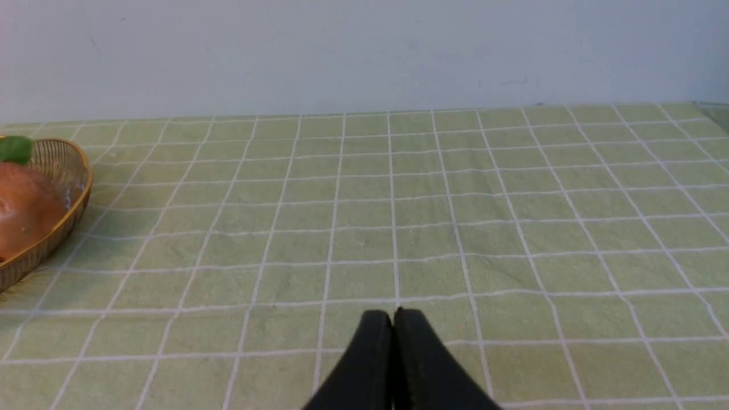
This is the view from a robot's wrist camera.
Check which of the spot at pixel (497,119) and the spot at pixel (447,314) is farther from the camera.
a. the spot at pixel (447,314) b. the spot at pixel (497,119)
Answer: b. the spot at pixel (497,119)
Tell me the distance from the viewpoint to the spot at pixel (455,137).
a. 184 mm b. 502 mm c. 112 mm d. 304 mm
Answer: b. 502 mm
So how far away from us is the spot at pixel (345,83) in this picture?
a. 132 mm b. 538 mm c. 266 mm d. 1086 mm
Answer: b. 538 mm
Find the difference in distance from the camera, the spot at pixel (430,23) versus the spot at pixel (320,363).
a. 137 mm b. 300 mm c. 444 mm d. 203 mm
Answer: d. 203 mm
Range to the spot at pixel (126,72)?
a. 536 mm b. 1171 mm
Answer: a. 536 mm
